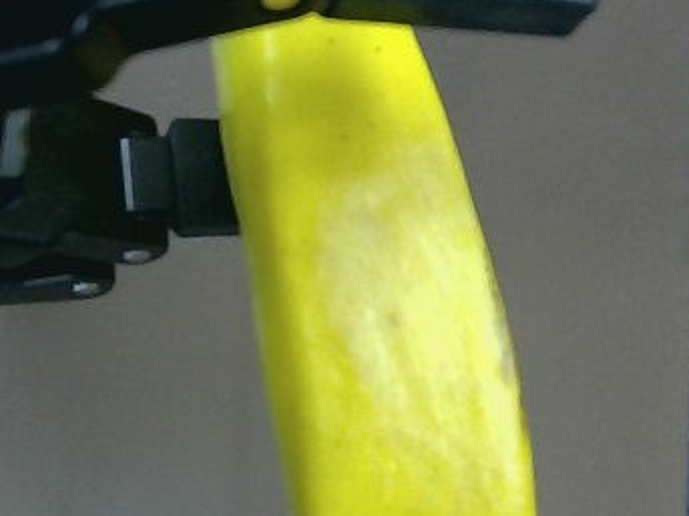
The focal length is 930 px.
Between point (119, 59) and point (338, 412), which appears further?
point (338, 412)

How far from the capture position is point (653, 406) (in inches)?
13.52

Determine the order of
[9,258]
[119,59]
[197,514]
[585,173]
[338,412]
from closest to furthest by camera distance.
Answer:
[119,59] < [338,412] < [9,258] < [585,173] < [197,514]

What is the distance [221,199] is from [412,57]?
4.4 centimetres

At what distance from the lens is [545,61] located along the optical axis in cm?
36.2

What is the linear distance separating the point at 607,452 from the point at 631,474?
0.01m

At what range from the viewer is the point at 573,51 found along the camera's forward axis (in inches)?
14.02

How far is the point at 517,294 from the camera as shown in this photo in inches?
14.55

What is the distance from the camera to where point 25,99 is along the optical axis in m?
0.10

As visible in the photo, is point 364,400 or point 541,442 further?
point 541,442

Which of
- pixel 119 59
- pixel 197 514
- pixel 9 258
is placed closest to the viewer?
pixel 119 59

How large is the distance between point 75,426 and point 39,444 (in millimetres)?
30

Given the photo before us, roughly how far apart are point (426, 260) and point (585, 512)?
10.34 inches

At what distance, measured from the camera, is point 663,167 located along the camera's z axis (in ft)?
1.11

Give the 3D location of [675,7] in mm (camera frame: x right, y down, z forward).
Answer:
(122, -92, 336)

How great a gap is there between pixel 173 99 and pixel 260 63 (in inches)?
13.79

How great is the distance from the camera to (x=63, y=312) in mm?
504

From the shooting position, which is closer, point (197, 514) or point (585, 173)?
point (585, 173)

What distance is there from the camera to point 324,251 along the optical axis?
12.2 centimetres

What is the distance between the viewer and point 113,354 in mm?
484

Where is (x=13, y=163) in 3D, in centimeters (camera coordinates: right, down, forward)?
(-4.7, -1.3, 13.0)

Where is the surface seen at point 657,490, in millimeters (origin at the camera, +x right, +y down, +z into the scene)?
(111, 82, 343)

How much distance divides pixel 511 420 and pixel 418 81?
0.05 m
